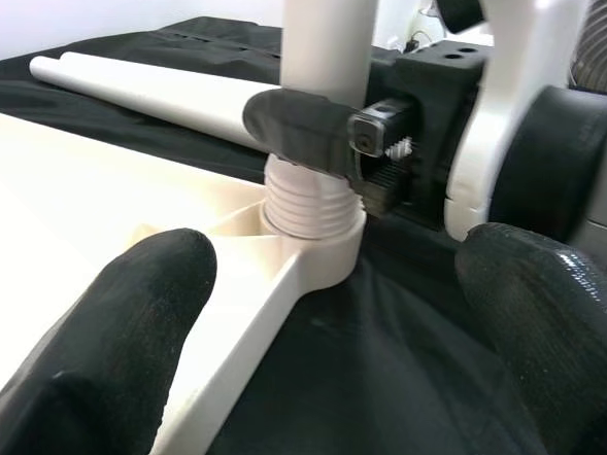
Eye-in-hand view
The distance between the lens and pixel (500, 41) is 0.10 metres.
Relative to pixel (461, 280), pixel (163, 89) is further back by 0.22 metres.
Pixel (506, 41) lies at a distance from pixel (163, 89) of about 0.28 metres.
